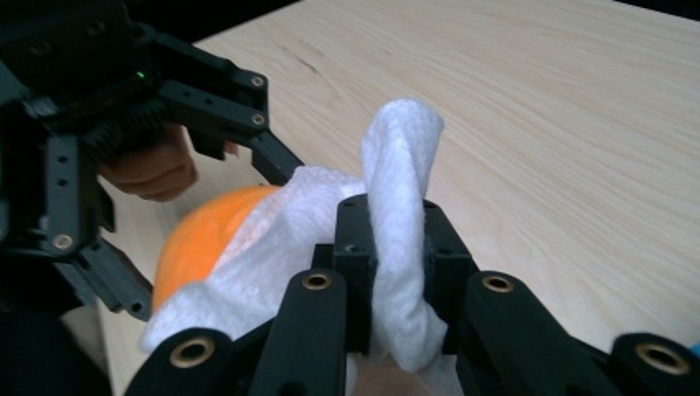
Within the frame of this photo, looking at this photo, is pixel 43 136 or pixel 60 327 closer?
pixel 43 136

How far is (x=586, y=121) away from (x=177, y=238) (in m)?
0.319

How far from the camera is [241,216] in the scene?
0.352 ft

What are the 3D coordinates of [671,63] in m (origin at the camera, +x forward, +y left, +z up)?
(0.329, -0.296, 0.124)

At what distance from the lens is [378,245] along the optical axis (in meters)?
0.081

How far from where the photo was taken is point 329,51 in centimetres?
43.1

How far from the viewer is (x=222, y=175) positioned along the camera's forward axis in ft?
1.026

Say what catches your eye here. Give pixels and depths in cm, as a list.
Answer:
- white wipe (397,248): 7.9 cm

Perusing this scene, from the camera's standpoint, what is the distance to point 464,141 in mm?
299

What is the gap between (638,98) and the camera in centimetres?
30.5

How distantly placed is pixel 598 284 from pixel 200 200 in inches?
11.29

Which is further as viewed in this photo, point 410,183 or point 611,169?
point 611,169

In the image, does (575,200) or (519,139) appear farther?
(519,139)

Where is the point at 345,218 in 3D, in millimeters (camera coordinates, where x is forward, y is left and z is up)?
(89, 1, -5)

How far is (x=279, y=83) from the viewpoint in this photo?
1.310ft

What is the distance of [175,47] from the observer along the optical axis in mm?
163

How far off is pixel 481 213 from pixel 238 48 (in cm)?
38.5
